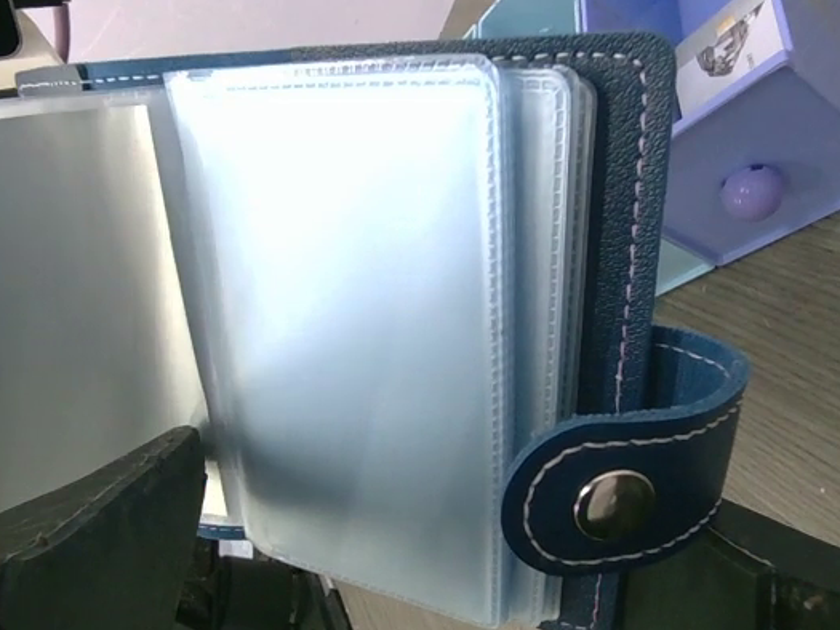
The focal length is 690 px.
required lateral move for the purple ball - Right
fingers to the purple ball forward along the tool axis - 10.8 centimetres
